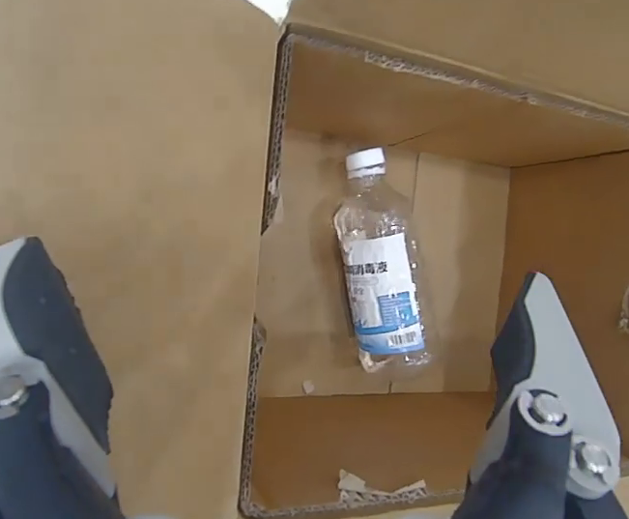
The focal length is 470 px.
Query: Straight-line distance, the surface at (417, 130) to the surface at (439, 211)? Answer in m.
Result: About 0.106 meters
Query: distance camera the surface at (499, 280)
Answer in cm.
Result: About 47.5 centimeters
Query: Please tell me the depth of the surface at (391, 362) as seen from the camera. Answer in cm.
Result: About 42.1 centimeters
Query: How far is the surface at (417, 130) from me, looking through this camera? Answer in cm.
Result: About 35.4 centimeters
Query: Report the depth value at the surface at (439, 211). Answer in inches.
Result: About 17.3 inches
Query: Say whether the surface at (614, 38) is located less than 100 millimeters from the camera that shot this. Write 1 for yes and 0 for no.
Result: 0
